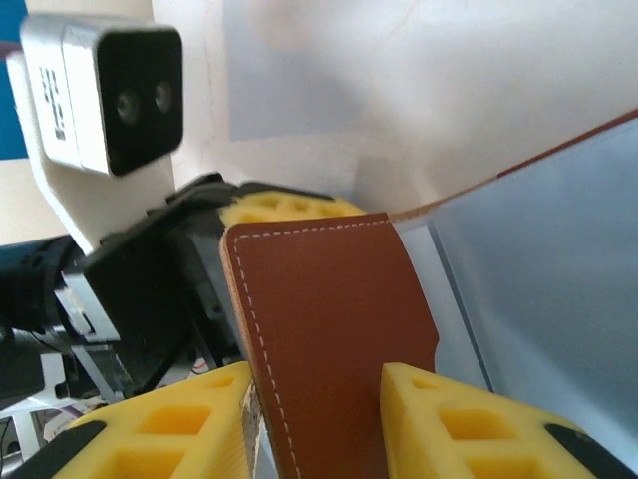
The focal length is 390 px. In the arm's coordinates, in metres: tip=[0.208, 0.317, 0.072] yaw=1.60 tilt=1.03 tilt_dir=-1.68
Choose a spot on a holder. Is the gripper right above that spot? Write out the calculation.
Holder: at (319, 289)
Going straight down, the gripper lands at: (349, 369)
Offset right in the picture: about -0.013 m
Offset up in the picture: about 0.017 m
Picture right, in the arm's axes = (cos(yaw), sin(yaw)) = (cos(1.60), sin(1.60)) = (-0.029, 1.000)
Picture up, in the arm's axes = (-sin(yaw), cos(yaw)) = (-1.000, -0.029)
Move = offset right * picture right + offset up * picture up = -0.013 * (-0.029, 1.000) + 0.017 * (-1.000, -0.029) = (-0.017, -0.013) m
Goal = tip + move = (0.208, 0.317) + (-0.017, -0.013) = (0.191, 0.304) m
Length of the move = sqrt((-0.017)^2 + (-0.013)^2) = 0.021 m
Lined up (within 0.02 m)? 0.021 >= 0.02, so no
